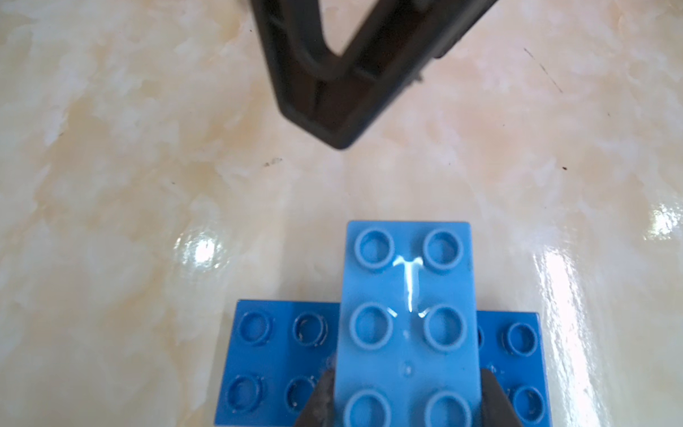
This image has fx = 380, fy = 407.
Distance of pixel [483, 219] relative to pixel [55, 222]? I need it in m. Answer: 0.166 m
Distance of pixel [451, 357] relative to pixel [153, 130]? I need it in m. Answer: 0.154 m
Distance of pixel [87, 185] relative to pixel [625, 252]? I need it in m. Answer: 0.216 m
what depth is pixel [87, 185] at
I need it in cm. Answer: 17.2 cm
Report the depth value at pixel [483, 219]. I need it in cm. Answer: 14.7 cm
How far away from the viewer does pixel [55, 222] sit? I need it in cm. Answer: 16.8 cm
